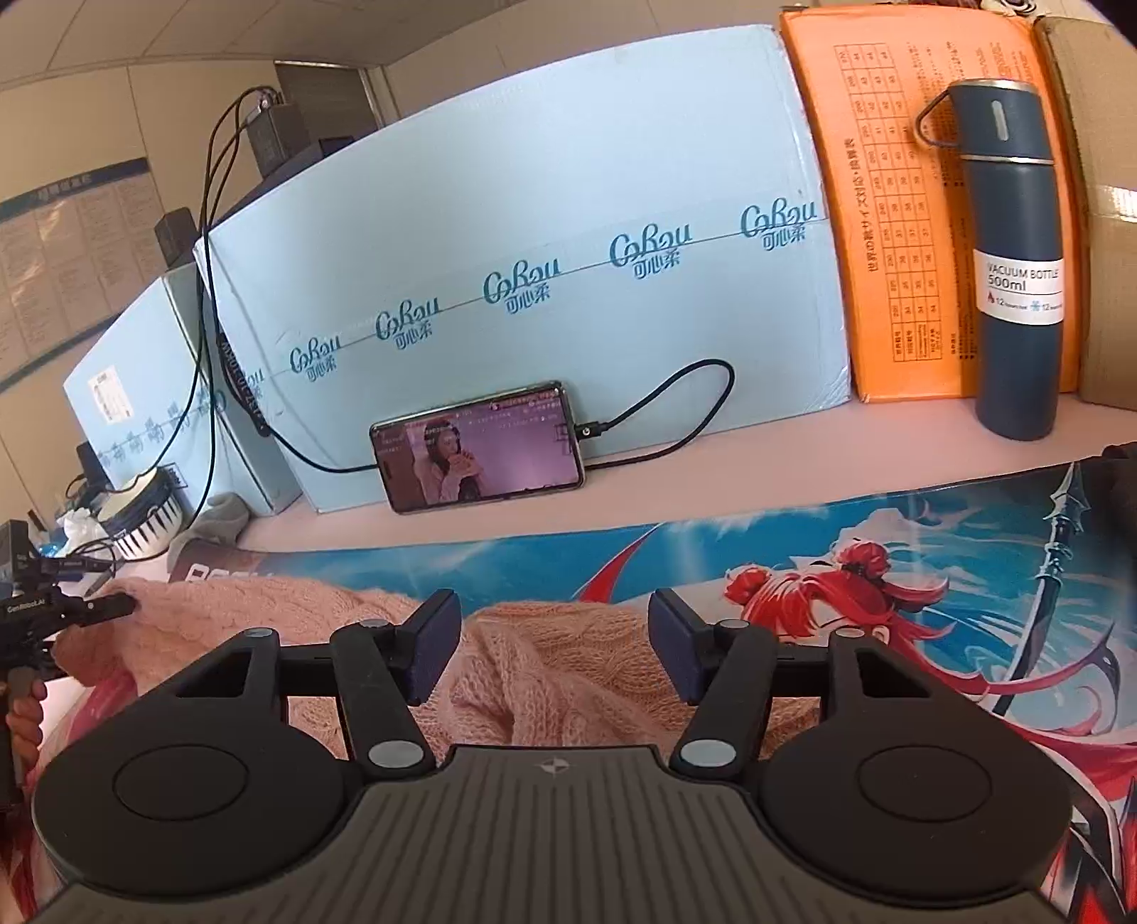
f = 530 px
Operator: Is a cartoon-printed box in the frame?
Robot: No.
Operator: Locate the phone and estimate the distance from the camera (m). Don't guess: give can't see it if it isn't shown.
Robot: column 484, row 446, 0.373 m
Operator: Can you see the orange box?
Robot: Yes.
